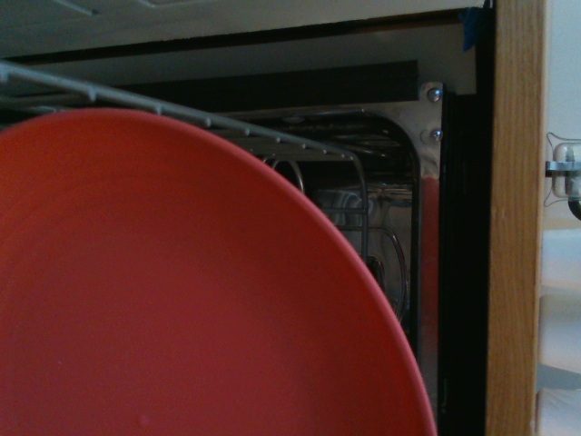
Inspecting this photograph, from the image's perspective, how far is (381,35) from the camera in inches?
14.98

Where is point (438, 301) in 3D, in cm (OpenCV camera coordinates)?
(9.8, 5.9, 36.8)

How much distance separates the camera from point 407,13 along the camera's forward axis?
332 mm

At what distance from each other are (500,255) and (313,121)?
0.170m

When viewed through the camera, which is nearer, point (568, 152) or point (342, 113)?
point (342, 113)

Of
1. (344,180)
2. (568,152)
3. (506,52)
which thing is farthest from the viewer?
(568,152)

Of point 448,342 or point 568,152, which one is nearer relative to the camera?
point 448,342

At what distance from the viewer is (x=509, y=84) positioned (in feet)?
1.037

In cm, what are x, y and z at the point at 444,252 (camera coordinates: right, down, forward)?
(10.1, 2.6, 36.6)

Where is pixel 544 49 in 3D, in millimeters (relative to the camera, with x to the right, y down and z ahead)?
(140, -91, 308)

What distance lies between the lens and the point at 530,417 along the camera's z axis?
327 millimetres

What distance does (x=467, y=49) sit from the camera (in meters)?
0.346

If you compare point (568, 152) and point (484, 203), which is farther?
point (568, 152)

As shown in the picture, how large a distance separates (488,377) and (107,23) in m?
0.329

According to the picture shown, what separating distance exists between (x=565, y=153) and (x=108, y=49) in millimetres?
508

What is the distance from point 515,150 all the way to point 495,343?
0.115 m

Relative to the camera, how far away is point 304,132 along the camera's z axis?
0.430 metres

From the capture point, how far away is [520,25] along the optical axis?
0.311 meters

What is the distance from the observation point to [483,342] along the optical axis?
0.358 meters

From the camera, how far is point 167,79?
1.516 ft

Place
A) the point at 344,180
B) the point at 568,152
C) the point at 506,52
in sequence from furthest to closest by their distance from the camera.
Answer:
the point at 568,152 → the point at 344,180 → the point at 506,52

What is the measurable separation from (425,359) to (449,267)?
6.6 cm

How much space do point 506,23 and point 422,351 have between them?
0.699 feet
